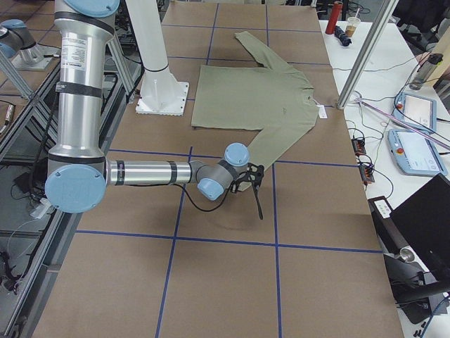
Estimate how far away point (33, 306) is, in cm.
162.8
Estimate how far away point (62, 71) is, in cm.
55.4
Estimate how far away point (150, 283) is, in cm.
92.9
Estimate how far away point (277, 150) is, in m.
1.272
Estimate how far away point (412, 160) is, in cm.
133.6
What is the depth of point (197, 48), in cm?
178.2
